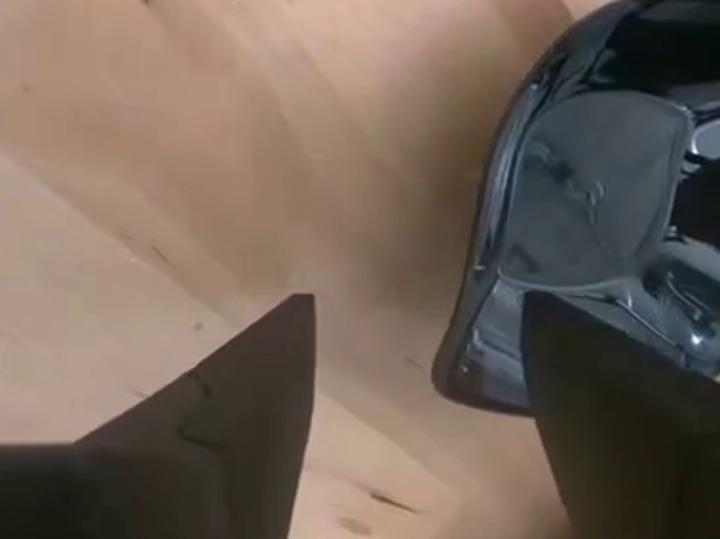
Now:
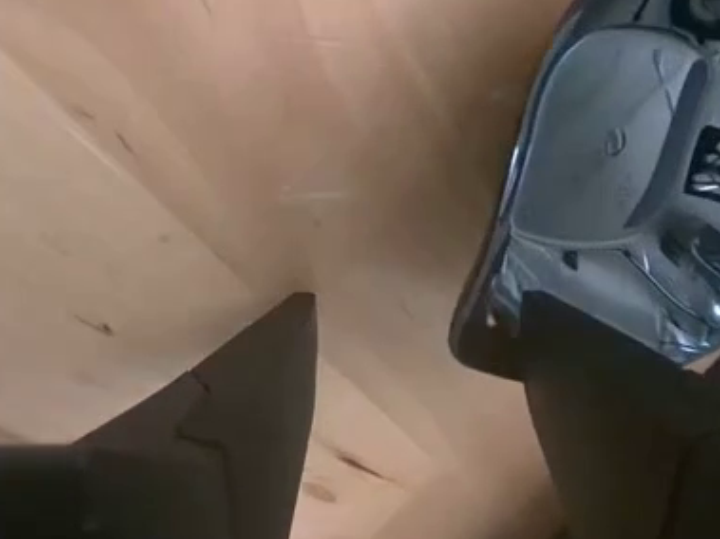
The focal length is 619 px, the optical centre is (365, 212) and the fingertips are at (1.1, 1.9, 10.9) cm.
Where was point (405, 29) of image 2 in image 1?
[381, 130]
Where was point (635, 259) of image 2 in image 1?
[618, 299]
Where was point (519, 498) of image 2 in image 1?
[549, 528]
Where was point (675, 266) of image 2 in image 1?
[655, 299]
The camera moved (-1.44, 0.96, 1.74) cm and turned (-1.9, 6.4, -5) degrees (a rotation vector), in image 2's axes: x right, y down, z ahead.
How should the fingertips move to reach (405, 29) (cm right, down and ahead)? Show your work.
Match in image 1: (381, 130)
Lens distortion: small
With the camera's turn undone = (381, 130) rotated by (1.9, -6.4, 5) degrees = (320, 107)
Disparity in x = 320 - 405 = -85 px
Pixels from centre = 320 - 365 = -45 px
Depth = (focal length × move right - pixels from centre × move ahead) / disparity = (619 × (-1.44) - (-45) × 1.74) / (-85) = (-891.36 - (-78.3)) / (-85) = -813.06 / (-85) = 9.6 cm
Right of the camera = (x - centre x) × depth / focal length = (405 - 365) × 9.6 / 619 = 0.6 cm
Down from the camera = (y - centre y) × depth / focal length = (29 - 212) × 9.6 / 619 = -2.8 cm
From the fingertips = (right, down, depth) - fingertips = (0.6, -2.8, 9.6) - (1.1, 1.9, 10.9) = (-0.5, -4.7, -1.3) cm
Between the fingers? no
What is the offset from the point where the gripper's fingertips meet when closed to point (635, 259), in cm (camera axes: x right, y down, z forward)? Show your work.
Match in image 1: (618, 299)
Lens distortion: small
With the camera's turn undone = (618, 299) rotated by (1.9, -6.4, 5) degrees = (532, 293)
Disparity in x = 532 - 635 = -103 px
Pixels from centre = 532 - 365 = 167 px
Depth = (focal length × move right - pixels from centre × move ahead) / disparity = (619 × (-1.44) - 167 × 1.74) / (-103) = (-891.36 - 290.58) / (-103) = -1181.94 / (-103) = 11.5 cm
Right of the camera = (x - centre x) × depth / focal length = (635 - 365) × 11.5 / 619 = 5.0 cm
Down from the camera = (y - centre y) × depth / focal length = (259 - 212) × 11.5 / 619 = 0.9 cm
From the fingertips = (right, down, depth) - fingertips = (5.0, 0.9, 11.5) - (1.1, 1.9, 10.9) = (3.9, -1.0, 0.6) cm
Between the fingers? maybe
